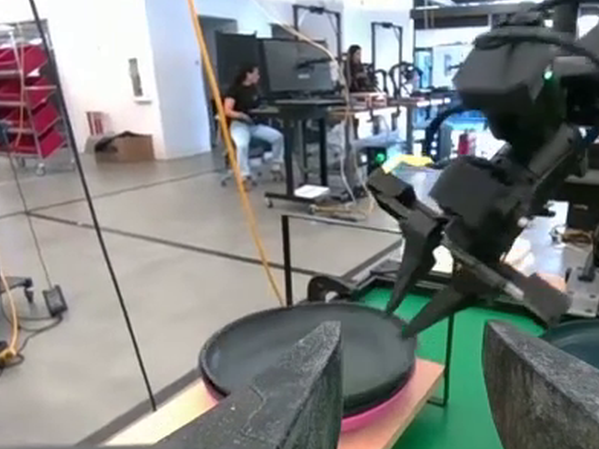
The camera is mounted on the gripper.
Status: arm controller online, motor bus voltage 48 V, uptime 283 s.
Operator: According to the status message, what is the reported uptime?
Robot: 283 s
Operator: Are my fingertips within 56 centimeters of the hot pink plate at (381, 414)? Yes or no?
Robot: Yes.
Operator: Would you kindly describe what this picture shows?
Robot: A black robotic gripper reaches toward a dark plate stacked on a pink one beside a green surface, while people sit at workstations in the background of a large room.
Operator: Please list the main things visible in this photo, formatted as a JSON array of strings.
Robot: ["black plate", "pink plate", "robot arm", "gripper fingers", "green surface", "red bins on a rack", "cardboard box", "people", "desks", "monitor", "cables"]
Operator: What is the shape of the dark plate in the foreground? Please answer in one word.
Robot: Round
